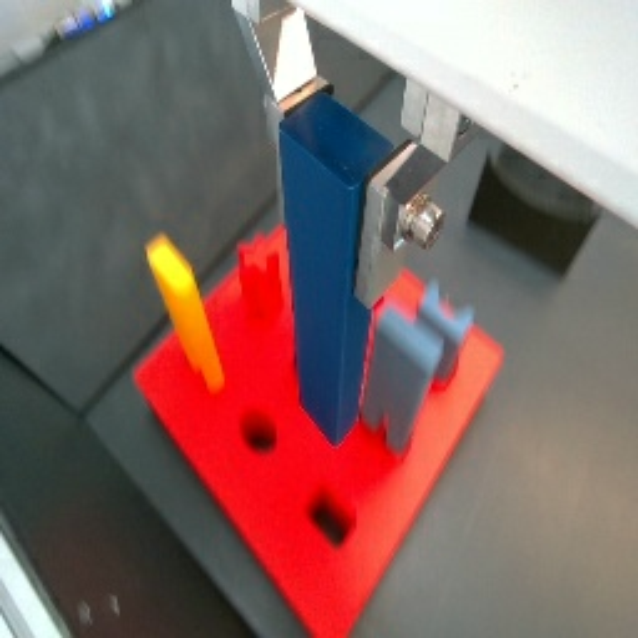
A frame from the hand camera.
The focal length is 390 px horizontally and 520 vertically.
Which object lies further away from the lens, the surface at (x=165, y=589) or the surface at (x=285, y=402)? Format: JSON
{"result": "surface at (x=285, y=402)"}
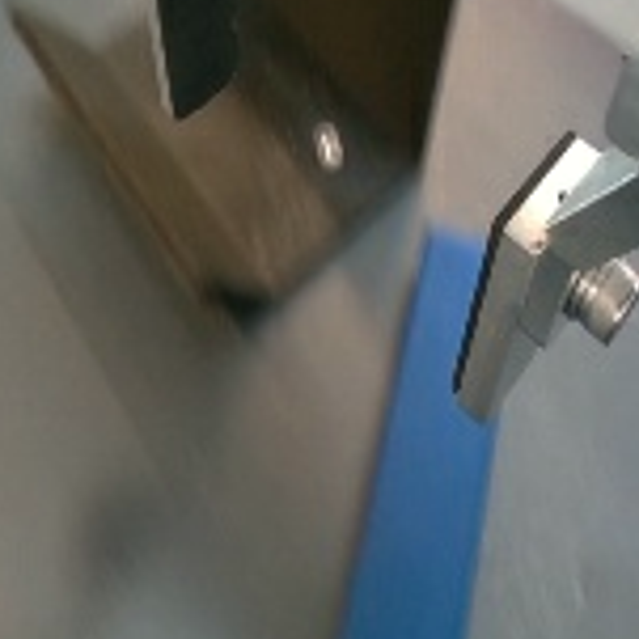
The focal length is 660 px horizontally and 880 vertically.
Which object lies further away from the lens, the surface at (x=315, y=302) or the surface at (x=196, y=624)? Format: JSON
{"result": "surface at (x=315, y=302)"}
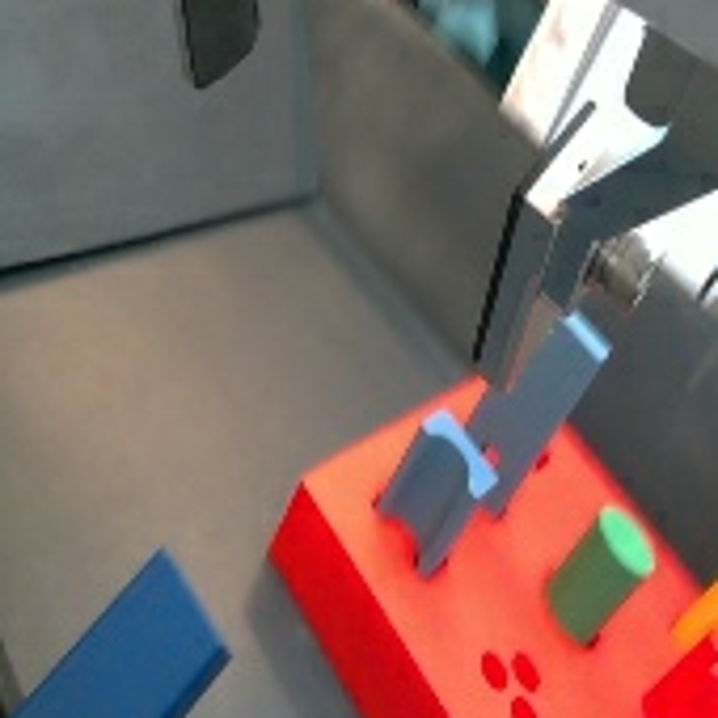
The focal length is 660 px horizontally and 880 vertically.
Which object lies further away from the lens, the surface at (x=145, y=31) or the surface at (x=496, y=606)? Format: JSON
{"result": "surface at (x=145, y=31)"}
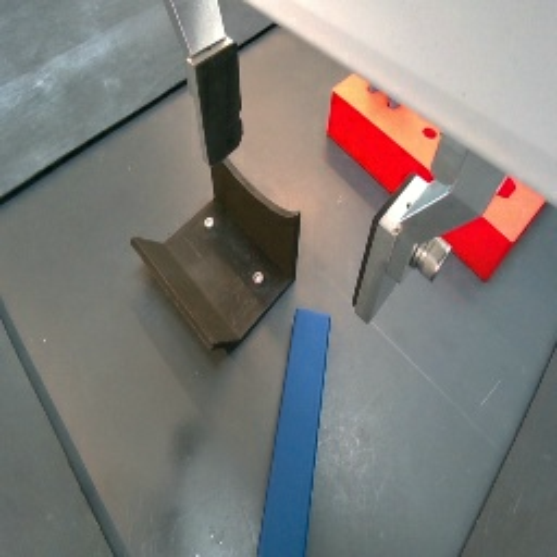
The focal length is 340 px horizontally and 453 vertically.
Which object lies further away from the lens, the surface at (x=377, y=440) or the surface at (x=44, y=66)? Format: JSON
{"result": "surface at (x=44, y=66)"}
